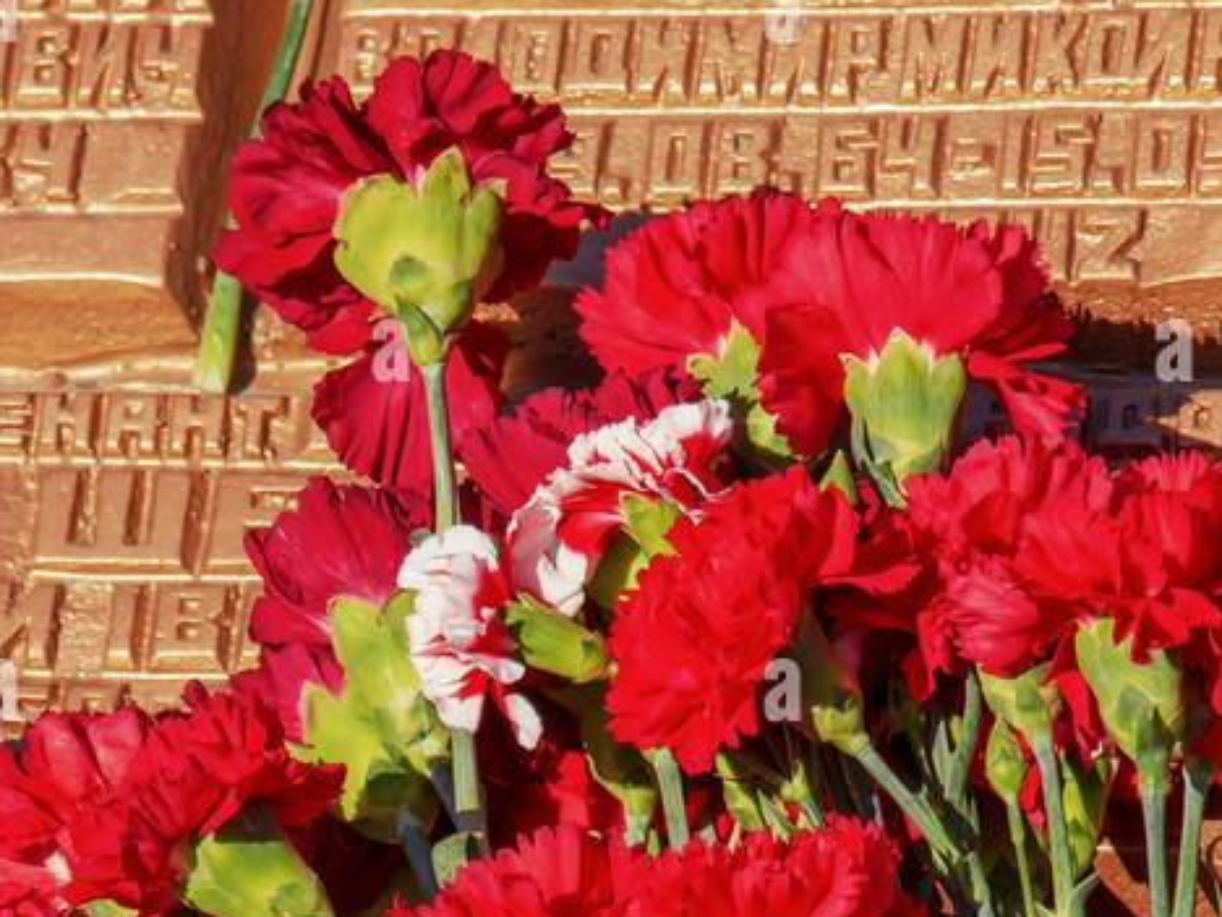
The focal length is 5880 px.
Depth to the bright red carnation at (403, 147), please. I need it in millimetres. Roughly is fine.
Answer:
1054
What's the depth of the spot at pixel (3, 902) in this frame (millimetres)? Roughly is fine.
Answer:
991
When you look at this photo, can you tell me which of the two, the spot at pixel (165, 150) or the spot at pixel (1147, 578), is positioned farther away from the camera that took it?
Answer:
spot at pixel (165, 150)
